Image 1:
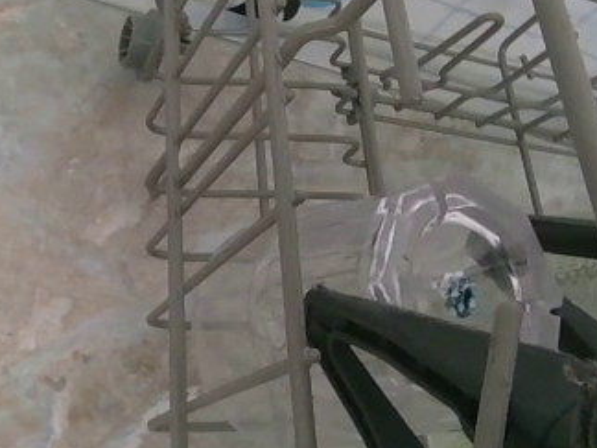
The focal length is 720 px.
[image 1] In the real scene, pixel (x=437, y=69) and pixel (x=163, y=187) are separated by 8.3 inches, point to point.
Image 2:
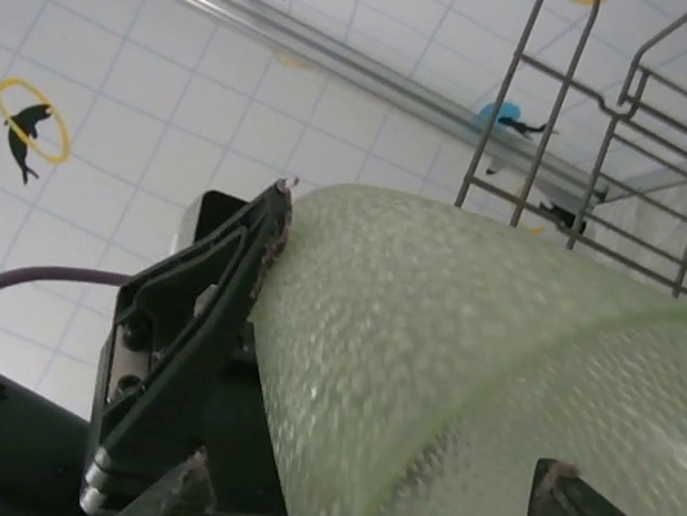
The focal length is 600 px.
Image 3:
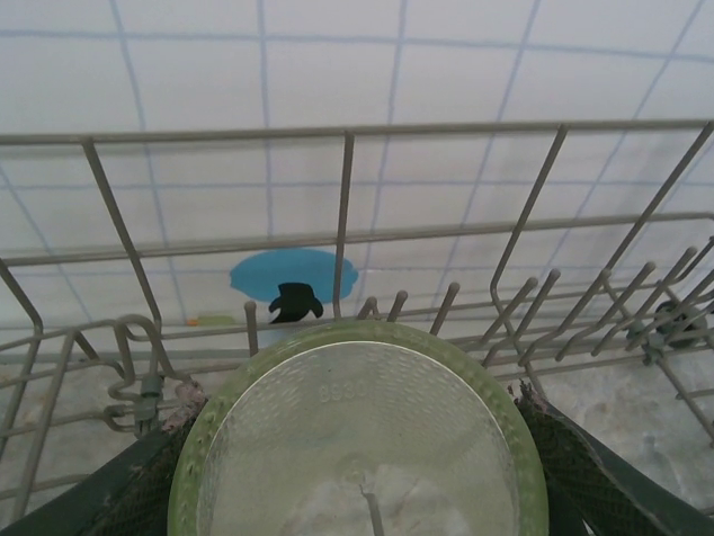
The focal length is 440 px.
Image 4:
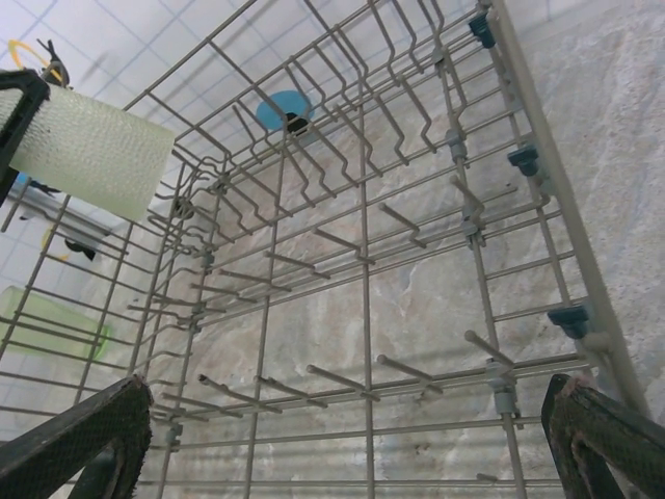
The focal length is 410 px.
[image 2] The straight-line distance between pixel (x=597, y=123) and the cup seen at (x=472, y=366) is 25.2 inches.
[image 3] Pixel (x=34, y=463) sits 6.7 inches from the camera.
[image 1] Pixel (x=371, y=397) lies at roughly 7.1 inches from the camera.
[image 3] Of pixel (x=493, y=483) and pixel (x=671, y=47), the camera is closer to pixel (x=493, y=483).
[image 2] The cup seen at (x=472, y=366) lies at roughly 2.9 inches from the camera.
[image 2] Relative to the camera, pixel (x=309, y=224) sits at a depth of 5.7 inches.
